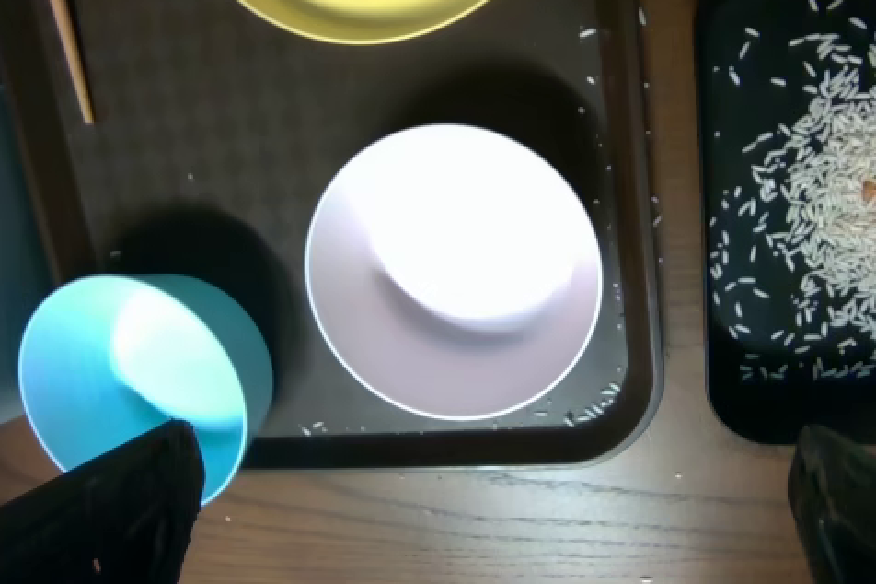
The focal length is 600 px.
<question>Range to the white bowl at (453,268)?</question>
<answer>0.279 m</answer>
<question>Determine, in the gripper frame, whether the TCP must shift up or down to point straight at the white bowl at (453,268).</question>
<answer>down</answer>
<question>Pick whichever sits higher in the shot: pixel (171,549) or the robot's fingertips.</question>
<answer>the robot's fingertips</answer>
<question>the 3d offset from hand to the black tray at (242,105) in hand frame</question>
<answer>left: 0.119 m; up: 0.019 m; forward: 0.215 m</answer>
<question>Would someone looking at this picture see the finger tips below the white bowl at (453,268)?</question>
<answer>yes</answer>
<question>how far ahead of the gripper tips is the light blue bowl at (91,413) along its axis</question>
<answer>0.173 m</answer>
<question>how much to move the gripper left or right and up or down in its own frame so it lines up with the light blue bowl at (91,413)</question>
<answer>left: 0.208 m; down: 0.131 m</answer>
